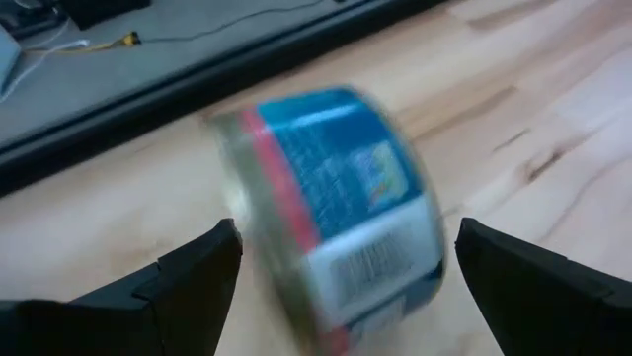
[request] How far must the end effector travel sideways and vertically to aim directly at the round can at (330,191)?
[reply] 7 millimeters left and 29 millimeters up
